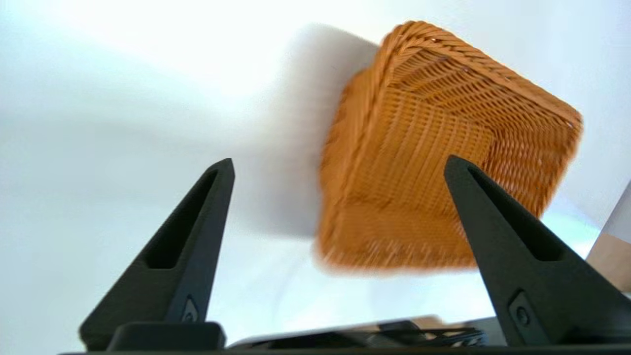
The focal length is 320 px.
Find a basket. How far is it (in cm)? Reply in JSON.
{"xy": [437, 102], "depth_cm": 33.5}
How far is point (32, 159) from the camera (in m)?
0.22
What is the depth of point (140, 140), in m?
0.25
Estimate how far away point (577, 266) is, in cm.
7.5
